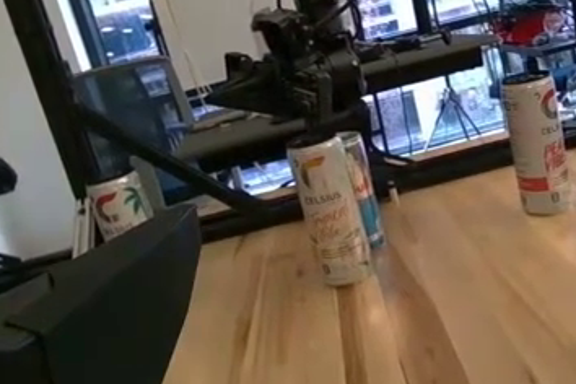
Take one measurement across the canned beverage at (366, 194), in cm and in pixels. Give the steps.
Physical span ≈ 14.2 cm
Opposite edges: (349, 132), (380, 245)
Apparent span = √((380 − 349)² + (245 − 132)²) = 117 px
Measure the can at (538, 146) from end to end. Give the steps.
Physical span ≈ 16.0 cm
Opposite edges: (524, 74), (551, 213)
Apparent span = √((551 − 524)² + (213 − 74)²) = 142 px
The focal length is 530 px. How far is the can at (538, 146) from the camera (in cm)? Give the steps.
Distance from the camera = focal length × physical span / apparent span = 530 × 16.0 / 142 = 59.7 cm
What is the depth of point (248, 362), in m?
0.46
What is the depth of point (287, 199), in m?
0.82
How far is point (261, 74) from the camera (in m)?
0.60
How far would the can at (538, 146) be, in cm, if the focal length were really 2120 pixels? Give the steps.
Distance from the camera = focal length × physical span / apparent span = 2120 × 16.0 / 142 = 238.9 cm
